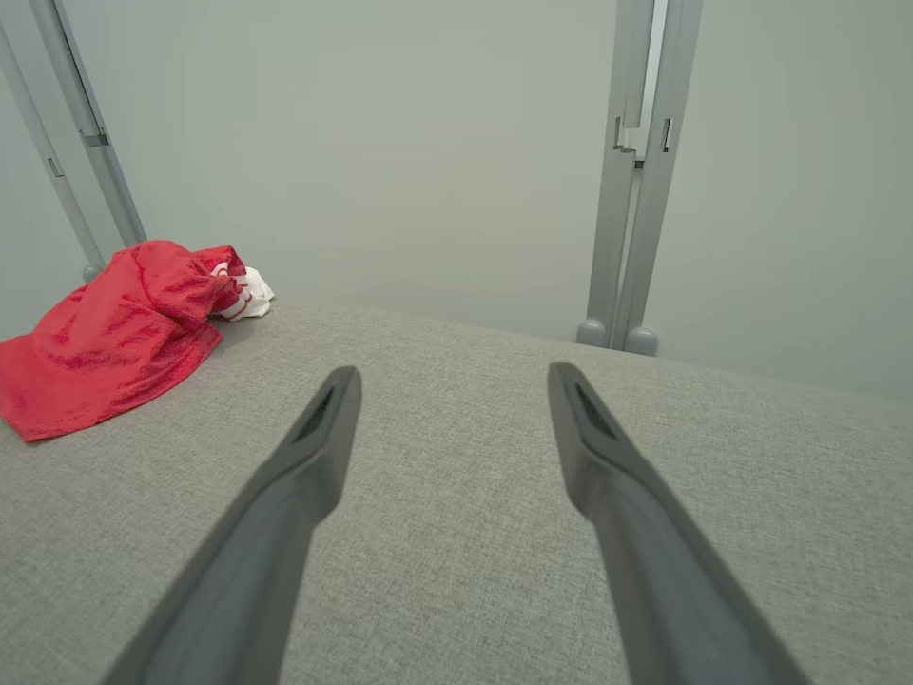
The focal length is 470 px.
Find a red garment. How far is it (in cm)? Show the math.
Pixel: (124, 339)
Endpoints: (4, 418), (236, 255)
Size in the image = sqrt((236 - 4)^2 + (418 - 255)^2) = 284 px
Real size: about 21.8 cm
Distance = focal length * real size / size in the image = 470 * 21.8 / 284 = 36.1 cm
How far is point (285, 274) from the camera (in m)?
0.899
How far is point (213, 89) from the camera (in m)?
0.753
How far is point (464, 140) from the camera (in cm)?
61.6
